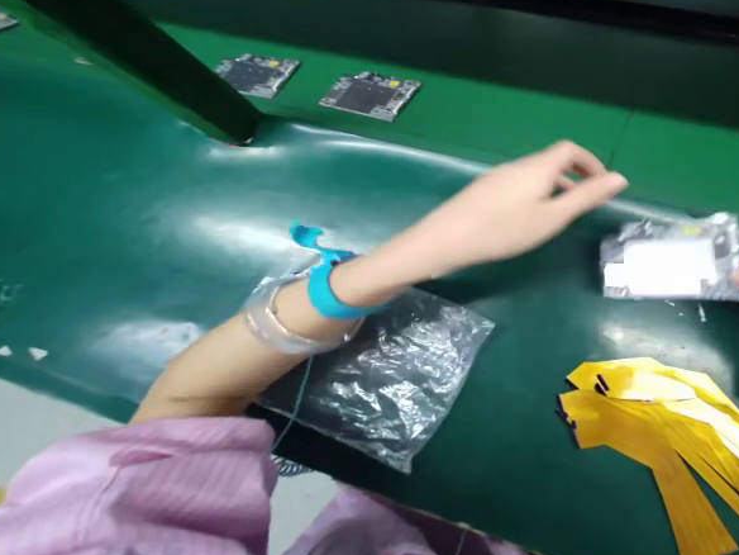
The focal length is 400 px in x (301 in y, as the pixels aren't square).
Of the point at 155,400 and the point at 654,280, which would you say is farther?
the point at 155,400

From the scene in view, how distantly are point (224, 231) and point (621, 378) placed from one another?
1.259ft

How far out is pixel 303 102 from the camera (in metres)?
0.446

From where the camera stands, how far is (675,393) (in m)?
0.261

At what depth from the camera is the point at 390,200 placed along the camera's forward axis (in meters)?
0.373

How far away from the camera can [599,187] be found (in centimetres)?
20.4

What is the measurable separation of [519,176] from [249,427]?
246 millimetres

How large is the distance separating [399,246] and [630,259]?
16.4 centimetres

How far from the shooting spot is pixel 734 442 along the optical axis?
242 millimetres

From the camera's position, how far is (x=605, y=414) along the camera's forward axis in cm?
27.9

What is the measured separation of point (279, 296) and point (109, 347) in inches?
9.22

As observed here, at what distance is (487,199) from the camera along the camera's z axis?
21.4 centimetres

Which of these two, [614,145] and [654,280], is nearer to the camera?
[654,280]

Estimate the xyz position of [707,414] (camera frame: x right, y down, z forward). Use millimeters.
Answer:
(234, 136, 251)

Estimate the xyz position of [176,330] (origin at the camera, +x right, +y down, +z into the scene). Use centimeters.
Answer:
(-15.1, 5.1, 43.6)

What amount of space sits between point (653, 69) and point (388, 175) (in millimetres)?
315

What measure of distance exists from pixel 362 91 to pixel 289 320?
1.079 ft

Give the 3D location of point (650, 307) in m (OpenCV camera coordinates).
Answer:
(0.215, 0.038, 0.274)

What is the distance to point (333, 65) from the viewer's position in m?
0.451

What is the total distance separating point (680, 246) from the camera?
218 mm
